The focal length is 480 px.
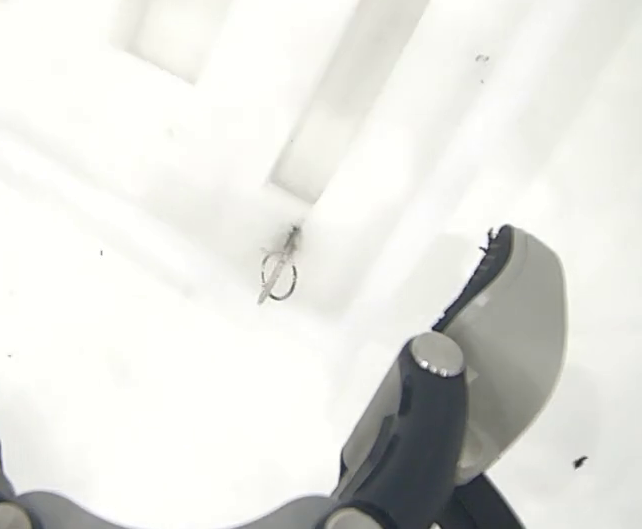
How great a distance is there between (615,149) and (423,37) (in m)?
0.095

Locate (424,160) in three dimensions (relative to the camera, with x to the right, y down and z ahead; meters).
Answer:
(0.038, -0.039, 0.194)

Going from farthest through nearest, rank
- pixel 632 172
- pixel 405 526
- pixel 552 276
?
pixel 632 172, pixel 552 276, pixel 405 526

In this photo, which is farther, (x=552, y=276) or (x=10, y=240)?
(x=10, y=240)

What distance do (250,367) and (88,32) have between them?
19.1 cm

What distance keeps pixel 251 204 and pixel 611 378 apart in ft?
0.585

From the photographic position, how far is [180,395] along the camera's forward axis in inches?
10.95

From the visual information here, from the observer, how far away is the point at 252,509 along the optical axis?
0.961ft

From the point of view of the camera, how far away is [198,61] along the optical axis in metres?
0.193

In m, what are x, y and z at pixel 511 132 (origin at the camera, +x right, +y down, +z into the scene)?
(0.079, -0.056, 0.221)

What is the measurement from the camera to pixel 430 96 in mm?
188

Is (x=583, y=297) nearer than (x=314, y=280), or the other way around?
(x=314, y=280)

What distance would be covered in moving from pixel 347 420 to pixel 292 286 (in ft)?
0.313

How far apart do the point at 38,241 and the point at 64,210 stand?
29 millimetres

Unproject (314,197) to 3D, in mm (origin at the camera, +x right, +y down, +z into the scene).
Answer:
(-4, -27, 204)

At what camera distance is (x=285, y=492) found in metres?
0.286

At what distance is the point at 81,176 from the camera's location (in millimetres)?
206

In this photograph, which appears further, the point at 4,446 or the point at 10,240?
the point at 4,446

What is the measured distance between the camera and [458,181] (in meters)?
0.202

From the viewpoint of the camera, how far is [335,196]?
0.203 metres

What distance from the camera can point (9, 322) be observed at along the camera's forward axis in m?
0.281

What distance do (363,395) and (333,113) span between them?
0.146 m

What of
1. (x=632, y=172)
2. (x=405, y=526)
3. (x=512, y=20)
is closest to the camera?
(x=405, y=526)
